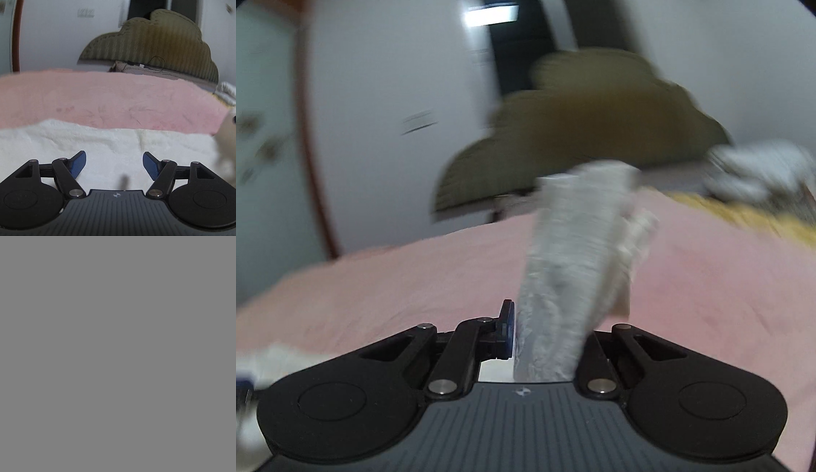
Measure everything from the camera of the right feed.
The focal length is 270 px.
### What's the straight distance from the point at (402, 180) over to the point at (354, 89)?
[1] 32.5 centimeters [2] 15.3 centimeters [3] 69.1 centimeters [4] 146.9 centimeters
[3]

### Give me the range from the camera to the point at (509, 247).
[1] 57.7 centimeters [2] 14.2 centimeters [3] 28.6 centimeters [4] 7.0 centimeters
[1]

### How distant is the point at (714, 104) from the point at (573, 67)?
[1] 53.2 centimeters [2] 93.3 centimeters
[2]

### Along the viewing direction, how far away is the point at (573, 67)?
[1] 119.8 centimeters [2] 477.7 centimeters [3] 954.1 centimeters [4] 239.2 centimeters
[1]

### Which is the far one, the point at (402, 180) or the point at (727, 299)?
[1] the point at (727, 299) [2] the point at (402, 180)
[2]

